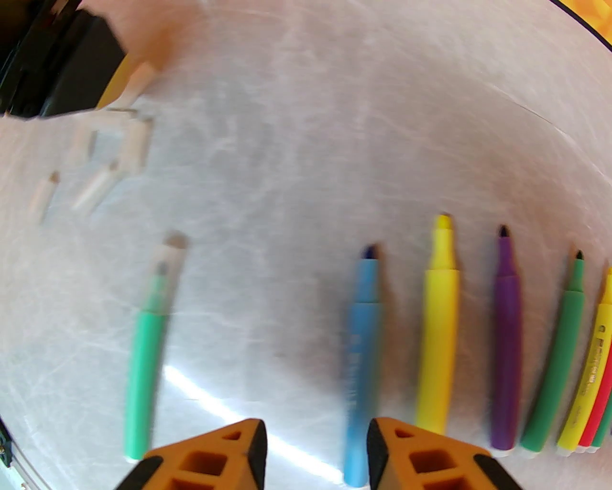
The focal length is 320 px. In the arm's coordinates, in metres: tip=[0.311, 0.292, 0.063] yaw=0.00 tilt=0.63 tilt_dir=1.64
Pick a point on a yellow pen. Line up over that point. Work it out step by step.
Yellow pen: pixel (441, 302)
Spot straight below the gripper: (319, 382)
Gap right in the image: about 0.056 m
Gap up in the image: about 0.037 m
Image right, in the arm's axes = (cos(yaw), sin(yaw)) = (cos(0.00), sin(0.00)) = (1.000, 0.000)
Image up, in the arm's axes = (-sin(yaw), cos(yaw)) = (0.000, 1.000)
Move = gap right * image right + gap up * image up = 0.056 * (1.000, 0.000) + 0.037 * (0.000, 1.000) = (0.056, 0.037) m
New position = tip + move = (0.311, 0.292) + (0.056, 0.037) = (0.367, 0.329) m
Length of the move = sqrt(0.056^2 + 0.037^2) = 0.067 m
Lined up already (within 0.02 m)? 0.067 >= 0.02, so no
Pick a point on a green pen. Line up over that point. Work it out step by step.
Green pen: pixel (538, 426)
Spot straight below the gripper: (319, 382)
Gap right in the image: about 0.124 m
Gap up in the image: about -0.037 m
Image right, in the arm's axes = (cos(yaw), sin(yaw)) = (cos(0.00), sin(0.00)) = (1.000, 0.000)
Image up, in the arm's axes = (-sin(yaw), cos(yaw)) = (0.000, 1.000)
Move = gap right * image right + gap up * image up = 0.124 * (1.000, 0.000) + (-0.037) * (0.000, 1.000) = (0.124, -0.037) m
New position = tip + move = (0.311, 0.292) + (0.124, -0.037) = (0.435, 0.255) m
Length of the move = sqrt(0.124^2 + (-0.037)^2) = 0.129 m
Lined up already (within 0.02 m)? 0.129 >= 0.02, so no
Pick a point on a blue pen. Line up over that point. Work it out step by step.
Blue pen: pixel (364, 318)
Spot straight below the gripper: (319, 382)
Gap right in the image: about 0.021 m
Gap up in the image: about 0.031 m
Image right, in the arm's axes = (cos(yaw), sin(yaw)) = (cos(0.00), sin(0.00)) = (1.000, 0.000)
Image up, in the arm's axes = (-sin(yaw), cos(yaw)) = (0.000, 1.000)
Move = gap right * image right + gap up * image up = 0.021 * (1.000, 0.000) + 0.031 * (0.000, 1.000) = (0.021, 0.031) m
New position = tip + move = (0.311, 0.292) + (0.021, 0.031) = (0.332, 0.323) m
Length of the move = sqrt(0.021^2 + 0.031^2) = 0.037 m
Lined up already (within 0.02 m)? 0.037 >= 0.02, so no
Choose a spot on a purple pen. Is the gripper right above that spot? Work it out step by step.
Purple pen: pixel (508, 312)
Spot straight below the gripper: (319, 382)
Gap right in the image: about 0.094 m
Gap up in the image: about 0.030 m
Image right, in the arm's axes = (cos(yaw), sin(yaw)) = (cos(0.00), sin(0.00)) = (1.000, 0.000)
Image up, in the arm's axes = (-sin(yaw), cos(yaw)) = (0.000, 1.000)
Move = gap right * image right + gap up * image up = 0.094 * (1.000, 0.000) + 0.030 * (0.000, 1.000) = (0.094, 0.030) m
New position = tip + move = (0.311, 0.292) + (0.094, 0.030) = (0.405, 0.322) m
Length of the move = sqrt(0.094^2 + 0.030^2) = 0.099 m
Lined up (within 0.02 m)? 0.099 >= 0.02, so no
